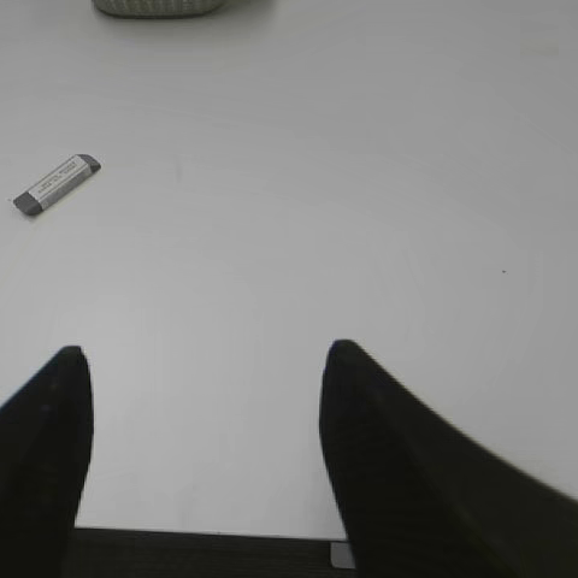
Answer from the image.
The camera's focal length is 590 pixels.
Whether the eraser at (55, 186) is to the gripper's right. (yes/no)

no

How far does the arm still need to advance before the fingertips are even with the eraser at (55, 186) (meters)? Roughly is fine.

0.30 m.

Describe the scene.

A mostly bare, pale tabletop is seen from above, with two dark gripper fingers reaching in from the bottom. A small bar-shaped object with dark ends and a pale, printed middle lies on the left. Part of a textured container shows at the top edge.

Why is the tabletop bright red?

It isn't red; it's pale grey or white.

